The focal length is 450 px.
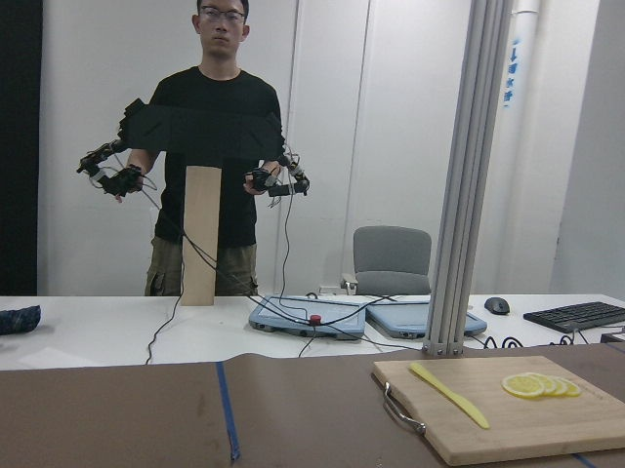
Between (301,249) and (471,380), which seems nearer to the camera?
(471,380)

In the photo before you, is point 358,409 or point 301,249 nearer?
point 358,409

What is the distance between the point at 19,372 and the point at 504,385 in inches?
27.42

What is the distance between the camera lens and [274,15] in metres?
2.473

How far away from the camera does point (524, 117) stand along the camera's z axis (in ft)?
8.726

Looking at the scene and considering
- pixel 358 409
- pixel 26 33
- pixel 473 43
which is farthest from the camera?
pixel 26 33

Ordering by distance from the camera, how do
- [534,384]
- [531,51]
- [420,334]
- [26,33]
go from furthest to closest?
[531,51]
[26,33]
[420,334]
[534,384]

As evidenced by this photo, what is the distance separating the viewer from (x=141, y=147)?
1.197 metres

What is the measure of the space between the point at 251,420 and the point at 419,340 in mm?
688

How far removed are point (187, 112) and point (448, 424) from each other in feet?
3.268

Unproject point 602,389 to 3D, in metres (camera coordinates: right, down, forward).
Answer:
(0.467, 0.248, 0.731)

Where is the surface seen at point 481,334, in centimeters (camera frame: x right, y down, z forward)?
(46.3, 27.0, 124.7)

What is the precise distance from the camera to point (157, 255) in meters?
1.659

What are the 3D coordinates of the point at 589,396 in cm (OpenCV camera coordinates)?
(40.5, 23.5, 66.3)

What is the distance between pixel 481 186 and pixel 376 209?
208.3 cm

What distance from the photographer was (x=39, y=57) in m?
2.121

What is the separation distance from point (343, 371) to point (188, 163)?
770 mm

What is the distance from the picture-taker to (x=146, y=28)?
92.26 inches

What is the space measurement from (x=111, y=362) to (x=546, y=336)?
1121 mm

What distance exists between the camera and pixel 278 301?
1.291 meters

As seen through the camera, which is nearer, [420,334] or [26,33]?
[420,334]

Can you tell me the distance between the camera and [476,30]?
0.732m

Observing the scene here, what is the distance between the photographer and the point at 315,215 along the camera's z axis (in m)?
2.740
